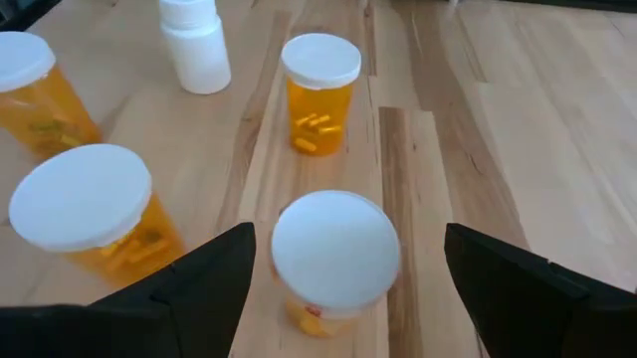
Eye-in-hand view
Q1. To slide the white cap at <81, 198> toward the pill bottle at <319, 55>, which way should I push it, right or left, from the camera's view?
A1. right

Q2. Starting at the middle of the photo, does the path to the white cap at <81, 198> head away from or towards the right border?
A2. away from

